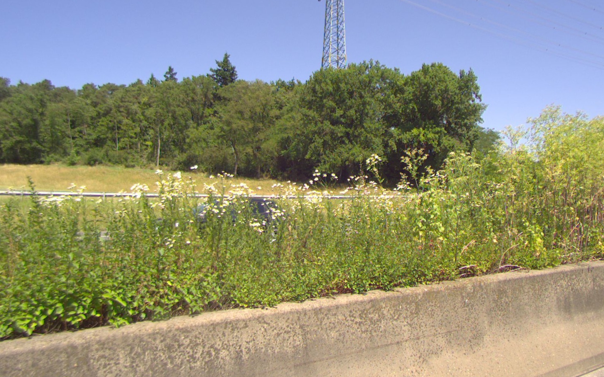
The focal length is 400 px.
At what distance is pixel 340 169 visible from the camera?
63669mm

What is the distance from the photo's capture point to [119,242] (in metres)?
3.11

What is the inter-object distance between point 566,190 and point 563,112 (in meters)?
1.08

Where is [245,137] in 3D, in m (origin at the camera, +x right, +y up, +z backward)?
(-9.46, 8.13, -65.72)

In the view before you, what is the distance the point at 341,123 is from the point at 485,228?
5239 cm

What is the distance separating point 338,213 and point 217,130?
6514 centimetres

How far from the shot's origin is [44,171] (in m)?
70.8

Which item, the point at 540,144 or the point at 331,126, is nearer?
the point at 540,144

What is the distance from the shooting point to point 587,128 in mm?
5334

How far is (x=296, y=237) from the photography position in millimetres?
3205

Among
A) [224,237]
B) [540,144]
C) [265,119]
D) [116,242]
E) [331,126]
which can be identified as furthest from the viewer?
[265,119]

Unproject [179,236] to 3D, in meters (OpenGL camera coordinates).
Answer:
(-0.93, -0.35, -2.99)

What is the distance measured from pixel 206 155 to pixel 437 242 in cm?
7462

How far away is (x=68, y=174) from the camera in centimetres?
6901

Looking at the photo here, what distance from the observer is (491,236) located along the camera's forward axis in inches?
161

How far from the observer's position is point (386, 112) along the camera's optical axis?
65.9 metres

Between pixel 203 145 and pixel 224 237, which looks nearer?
pixel 224 237

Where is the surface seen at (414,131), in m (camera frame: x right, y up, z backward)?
(15.48, 7.54, -54.65)

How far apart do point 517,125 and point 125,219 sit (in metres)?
4.90

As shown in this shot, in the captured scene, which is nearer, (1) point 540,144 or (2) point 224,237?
(2) point 224,237

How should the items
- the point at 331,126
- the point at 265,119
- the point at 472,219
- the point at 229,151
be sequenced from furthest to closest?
the point at 229,151, the point at 265,119, the point at 331,126, the point at 472,219

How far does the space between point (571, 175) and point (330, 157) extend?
1876 inches

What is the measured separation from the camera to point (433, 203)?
401 centimetres
